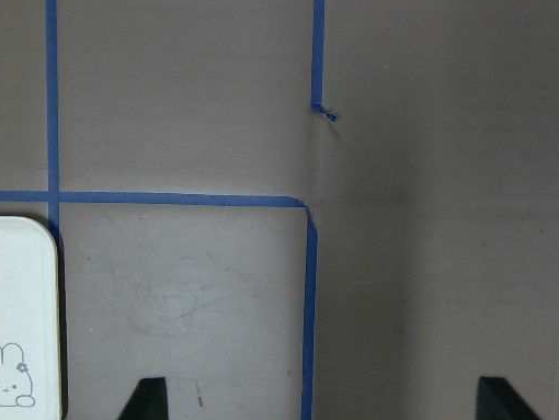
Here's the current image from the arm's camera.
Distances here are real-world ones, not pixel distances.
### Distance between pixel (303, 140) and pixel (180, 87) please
0.121 m

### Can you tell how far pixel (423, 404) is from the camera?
0.485 m

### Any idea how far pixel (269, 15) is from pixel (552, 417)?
0.462 m

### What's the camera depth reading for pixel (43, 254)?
0.474 m

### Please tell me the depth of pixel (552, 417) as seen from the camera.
0.484 m

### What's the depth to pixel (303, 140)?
0.463 m

